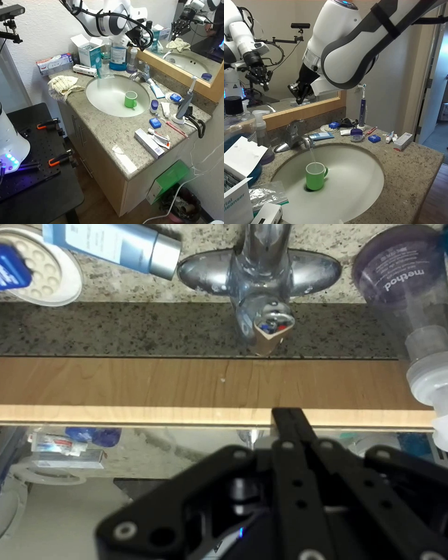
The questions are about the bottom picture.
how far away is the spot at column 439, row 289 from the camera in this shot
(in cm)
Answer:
Its depth is about 27.5 cm.
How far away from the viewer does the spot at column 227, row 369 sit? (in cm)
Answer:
About 32.5 cm.
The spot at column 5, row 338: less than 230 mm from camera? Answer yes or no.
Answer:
no
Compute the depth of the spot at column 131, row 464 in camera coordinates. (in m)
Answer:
Roughly 0.736 m.
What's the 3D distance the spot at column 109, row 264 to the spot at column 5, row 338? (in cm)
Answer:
Close to 13.3 cm.
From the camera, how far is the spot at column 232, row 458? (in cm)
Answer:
Its depth is about 11.7 cm.
